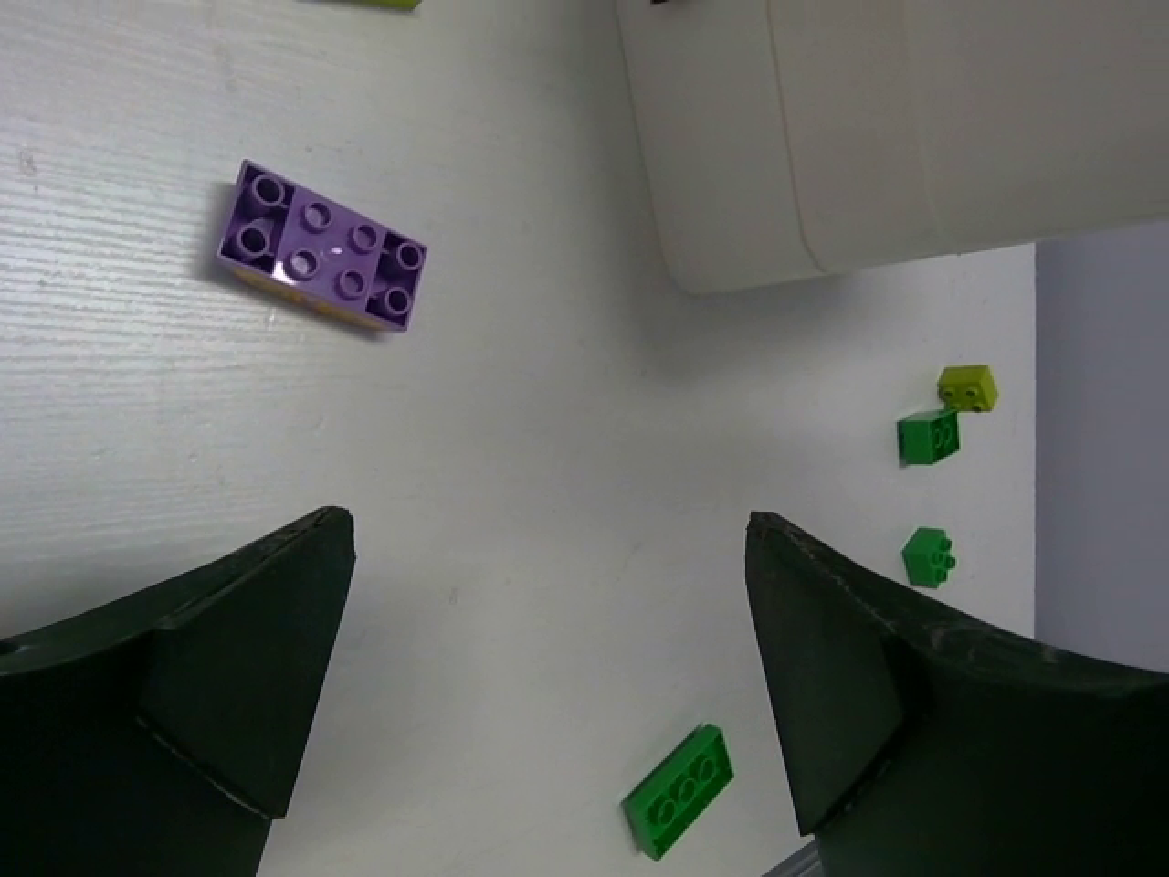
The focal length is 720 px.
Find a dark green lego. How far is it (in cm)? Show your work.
Location: (926, 556)
Edges: (903, 558), (954, 558)
Size in pixels = 954 - 903 = 51 px
True size ≈ 3.8 cm
Distance = focal length × true size / size in pixels = 720 × 3.8 / 51 = 53.6 cm
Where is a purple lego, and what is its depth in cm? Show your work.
Location: (294, 245)
Edges: (231, 214), (413, 299)
Size in pixels = √((413 - 231)² + (299 - 214)²) = 201 px
True size ≈ 6.0 cm
Distance = focal length × true size / size in pixels = 720 × 6.0 / 201 = 21.5 cm
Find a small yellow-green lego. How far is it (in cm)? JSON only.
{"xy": [968, 388], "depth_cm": 53.3}
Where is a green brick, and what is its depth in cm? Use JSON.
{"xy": [684, 784], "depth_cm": 35.1}
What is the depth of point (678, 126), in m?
0.309
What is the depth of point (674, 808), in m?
0.348
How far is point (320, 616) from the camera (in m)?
0.133
